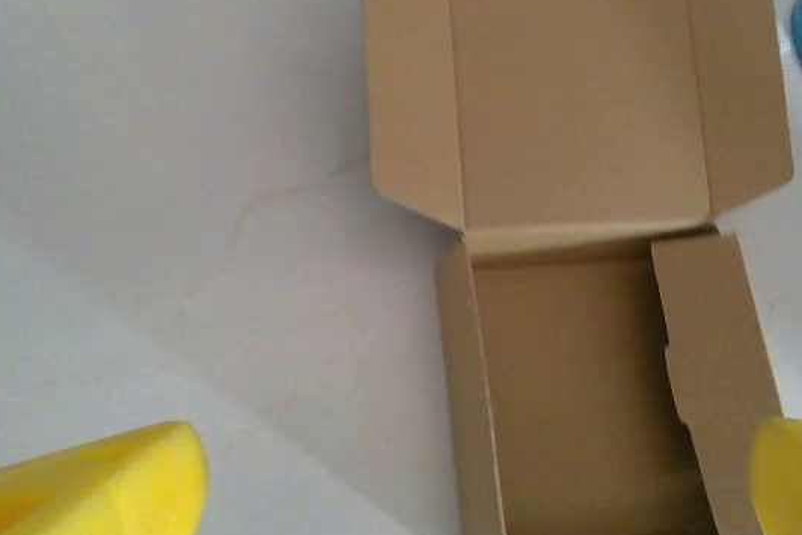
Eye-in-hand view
Question: Which way should the tray at 572,398 slide to get closer to the centre of the photo, right or left?
Answer: Left

Question: Taking the gripper as zero, is the lid at 572,97's sideways error toward the camera's left or right?
Answer: Right

